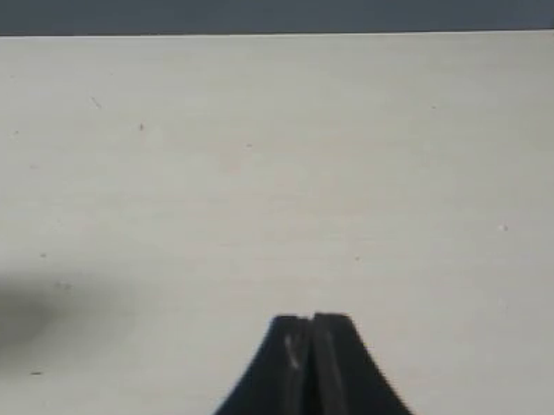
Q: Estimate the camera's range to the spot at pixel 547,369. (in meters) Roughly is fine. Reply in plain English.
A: The spot at pixel 547,369 has a depth from the camera of 0.33 meters.
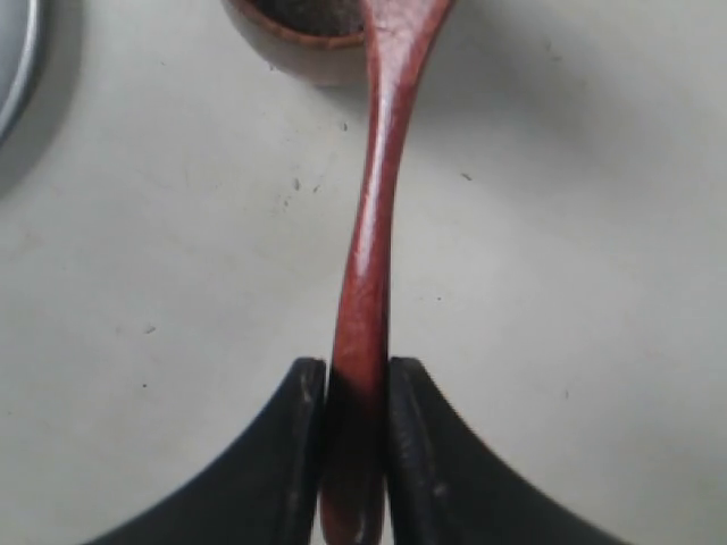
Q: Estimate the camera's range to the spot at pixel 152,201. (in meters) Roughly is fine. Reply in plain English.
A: The spot at pixel 152,201 has a depth from the camera of 0.23 meters.
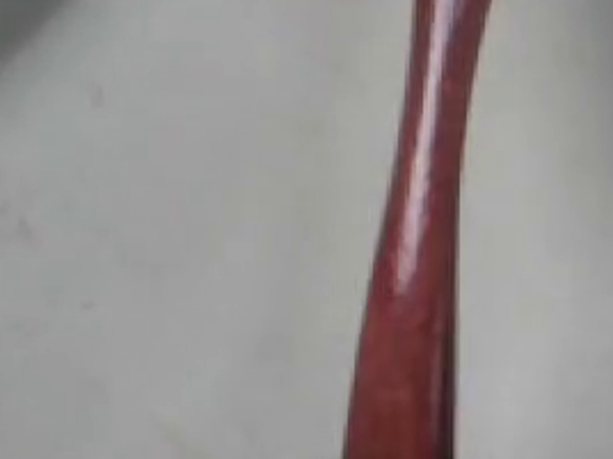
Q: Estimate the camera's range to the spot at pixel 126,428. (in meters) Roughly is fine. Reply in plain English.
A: The spot at pixel 126,428 has a depth from the camera of 0.18 meters.
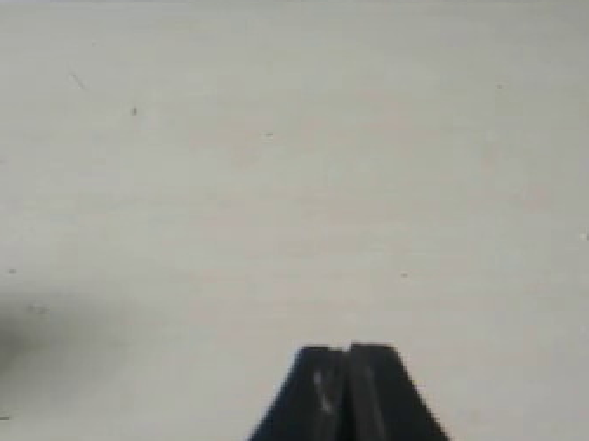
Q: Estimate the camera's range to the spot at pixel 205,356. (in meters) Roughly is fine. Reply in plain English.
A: The spot at pixel 205,356 has a depth from the camera of 0.36 meters.
